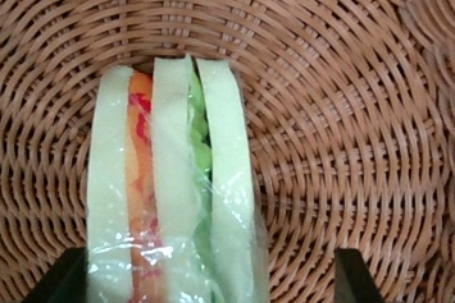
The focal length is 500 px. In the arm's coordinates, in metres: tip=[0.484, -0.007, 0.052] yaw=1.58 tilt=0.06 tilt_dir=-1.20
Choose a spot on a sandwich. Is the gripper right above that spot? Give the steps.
Sandwich: pixel (176, 228)
Spot straight below the gripper: (216, 263)
Error right in the image ≈ -0.009 m
Error up in the image ≈ 0.021 m
Image right, in the arm's axes = (cos(yaw), sin(yaw)) = (cos(1.58), sin(1.58)) = (-0.009, 1.000)
Image up, in the arm's axes = (-sin(yaw), cos(yaw)) = (-1.000, -0.009)
Move = error right × image right + error up × image up = -0.009 × (-0.009, 1.000) + 0.021 × (-1.000, -0.009) = (-0.021, -0.009) m
Goal = tip + move = (0.484, -0.007) + (-0.021, -0.009) = (0.463, -0.016) m
Length of the move = √((-0.021)² + (-0.009)²) = 0.023 m
Lined up (within 0.02 m)? 0.023 ≥ 0.02, so no
